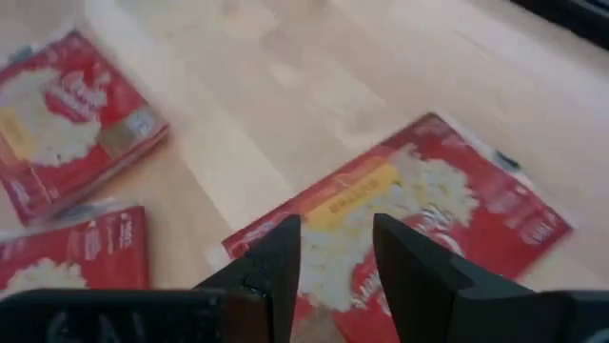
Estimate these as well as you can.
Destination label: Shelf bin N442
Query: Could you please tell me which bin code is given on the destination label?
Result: Bin N442
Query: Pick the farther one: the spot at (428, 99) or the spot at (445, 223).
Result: The spot at (428, 99), it's more distant.
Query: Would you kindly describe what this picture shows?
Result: A dark two-fingered gripper is positioned over a light wood-toned surface with several red packets bearing pale and yellow designs.
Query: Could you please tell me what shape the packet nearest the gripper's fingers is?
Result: It is roughly rectangular and flat.
